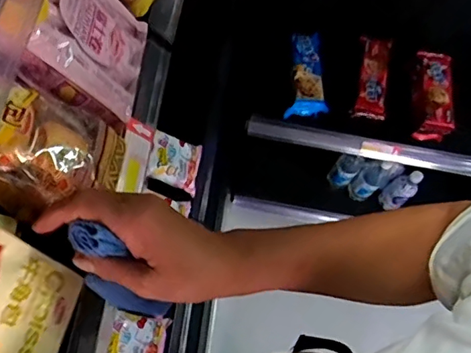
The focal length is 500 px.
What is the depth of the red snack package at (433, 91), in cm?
127.4
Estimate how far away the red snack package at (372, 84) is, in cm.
130.3
